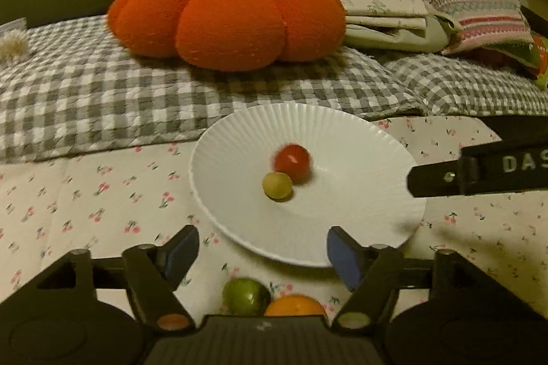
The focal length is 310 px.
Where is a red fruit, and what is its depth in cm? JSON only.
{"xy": [293, 158], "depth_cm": 28.1}
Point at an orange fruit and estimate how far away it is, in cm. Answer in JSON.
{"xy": [288, 305], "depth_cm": 16.9}
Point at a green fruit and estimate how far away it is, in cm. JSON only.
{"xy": [245, 296], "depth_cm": 18.1}
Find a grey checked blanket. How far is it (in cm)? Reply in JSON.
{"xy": [80, 95], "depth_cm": 31.0}
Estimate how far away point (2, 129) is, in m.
0.272
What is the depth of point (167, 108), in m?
0.328
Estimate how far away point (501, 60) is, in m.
0.568
